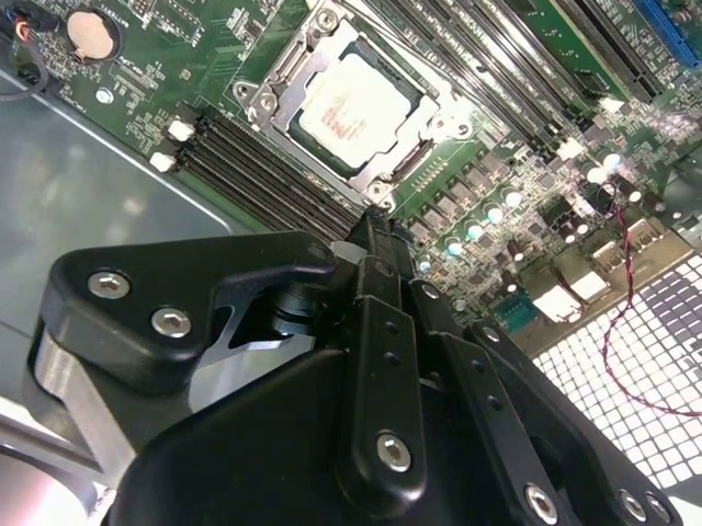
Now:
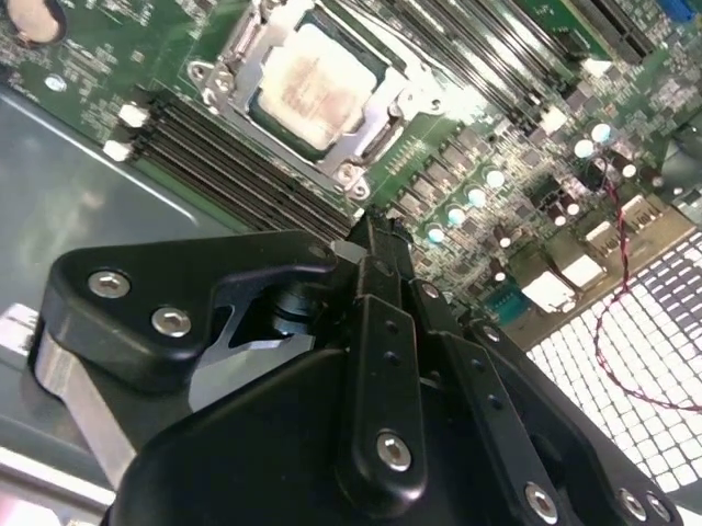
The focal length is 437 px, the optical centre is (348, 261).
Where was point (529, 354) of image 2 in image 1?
[536, 360]
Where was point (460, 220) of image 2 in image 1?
[477, 235]
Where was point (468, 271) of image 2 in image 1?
[481, 281]
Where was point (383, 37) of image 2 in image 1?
[419, 68]
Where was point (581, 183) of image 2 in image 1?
[591, 205]
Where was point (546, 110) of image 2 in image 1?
[565, 140]
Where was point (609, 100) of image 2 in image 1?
[620, 131]
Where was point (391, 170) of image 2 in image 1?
[416, 187]
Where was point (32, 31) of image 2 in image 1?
[88, 48]
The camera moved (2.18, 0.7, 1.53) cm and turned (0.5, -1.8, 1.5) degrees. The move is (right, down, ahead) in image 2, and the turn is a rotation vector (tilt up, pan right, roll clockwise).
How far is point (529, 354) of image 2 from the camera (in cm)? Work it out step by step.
Match in image 1: (536, 360)
Lens distortion: small
With the camera's turn undone = (536, 360) rotated by (-0.5, 1.8, -1.5) degrees = (556, 360)
Parallax in x = 556 − 529 = 27 px
Pixels from centre = 556 − 348 = 208 px
Depth = (focal length × move right − pixels from centre × move ahead) / parallax = (437 × 2.18 − 208 × 1.53) / 27 = (952.66 − 318.24) / 27 = 634.42 / 27 = 23.5 cm
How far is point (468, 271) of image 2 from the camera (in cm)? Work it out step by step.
Match in image 1: (481, 281)
Lens distortion: small
With the camera's turn undone = (481, 281) rotated by (-0.5, 1.8, -1.5) degrees = (497, 281)
Parallax in x = 497 − 468 = 29 px
Pixels from centre = 497 − 348 = 149 px
Depth = (focal length × move right − pixels from centre × move ahead) / parallax = (437 × 2.18 − 149 × 1.53) / 29 = (952.66 − 227.97) / 29 = 724.69 / 29 = 25.0 cm
